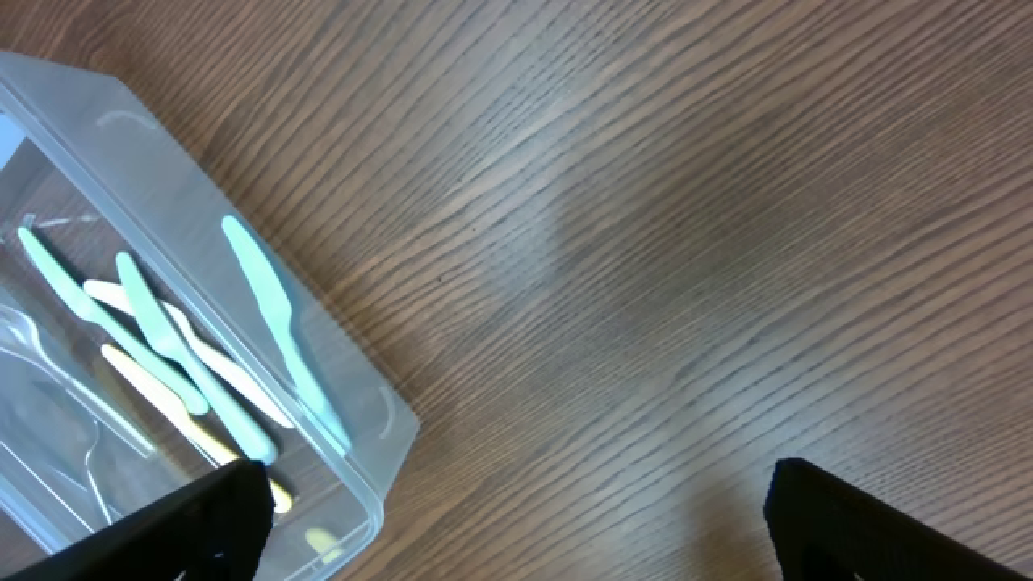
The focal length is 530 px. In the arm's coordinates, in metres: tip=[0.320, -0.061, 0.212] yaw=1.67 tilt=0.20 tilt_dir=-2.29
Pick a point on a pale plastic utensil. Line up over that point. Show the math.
Pale plastic utensil: pixel (105, 291)
Where the gripper would land: (566, 246)
Offset right in the image ≈ -0.314 m
Offset up in the image ≈ -0.041 m
Image right, in the arm's axes = (cos(yaw), sin(yaw)) = (cos(1.67), sin(1.67)) = (-0.099, 0.995)
Image up, in the arm's axes = (-sin(yaw), cos(yaw)) = (-0.995, -0.099)
Move = offset right × image right + offset up × image up = -0.314 × (-0.099, 0.995) + (-0.041) × (-0.995, -0.099) = (0.072, -0.308) m
New position = tip + move = (0.320, -0.061) + (0.072, -0.308) = (0.392, -0.369) m
Length of the move = √(0.072² + (-0.308)²) = 0.316 m
Lined up to begin with (within 0.02 m)? 0.316 ≥ 0.02, so no
